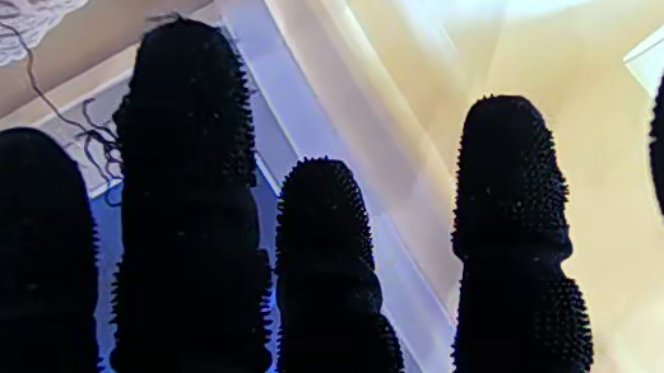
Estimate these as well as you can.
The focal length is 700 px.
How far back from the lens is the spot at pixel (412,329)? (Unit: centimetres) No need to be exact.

around 53 centimetres

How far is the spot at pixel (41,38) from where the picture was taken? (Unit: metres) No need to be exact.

around 0.48 metres

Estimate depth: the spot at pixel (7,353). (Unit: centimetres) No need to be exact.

around 9 centimetres

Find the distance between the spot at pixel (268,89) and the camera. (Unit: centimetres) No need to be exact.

around 52 centimetres

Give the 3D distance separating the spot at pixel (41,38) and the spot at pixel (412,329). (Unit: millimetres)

around 340 millimetres

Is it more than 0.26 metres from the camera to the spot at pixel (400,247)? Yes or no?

yes

